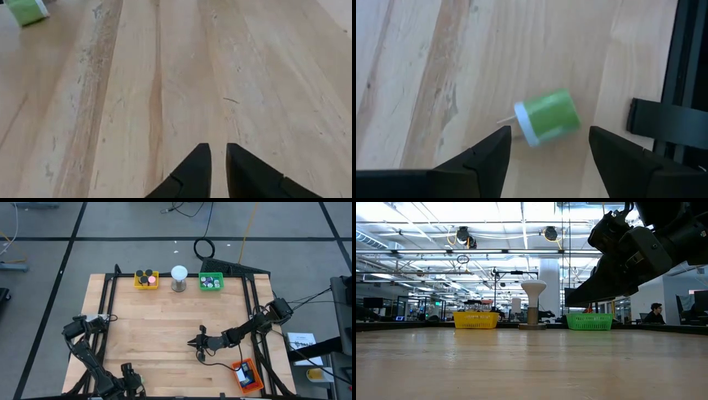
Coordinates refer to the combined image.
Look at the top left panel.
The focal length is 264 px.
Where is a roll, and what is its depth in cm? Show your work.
Location: (29, 7)
Edge pixels: (13, 14), (42, 0)
Apparent size = sqrt((42 - 13)^2 + (14 - 0)^2) = 32 px
Actual size: about 3.6 cm
Depth = focal length * actual size / apparent size = 264 * 3.6 / 32 = 29.7 cm
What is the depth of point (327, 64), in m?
0.235
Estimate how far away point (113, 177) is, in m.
0.172
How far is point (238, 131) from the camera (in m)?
0.191
